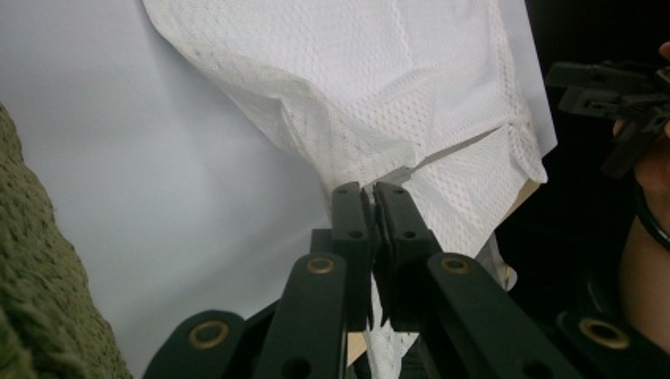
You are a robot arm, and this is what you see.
Taking 4in as the threshold, is point (585, 351) beyond it from the camera? Reply YES or NO.
NO
What depth would a depth sensor at the camera report for point (304, 93)? No need to be exact.
7in
Can you tell how far point (651, 79) is from the camera? No need to be exact.
13in
How far does the camera sit from point (127, 125)? No need to be exact.
6in
Roughly how much farther back than point (288, 76) is point (520, 63)? No need to be exact.
10in
What's the camera's distance to point (201, 29)? No need to be exact.
7in
Next, the distance between point (651, 79) and point (585, 351). No need to be exact.
16in
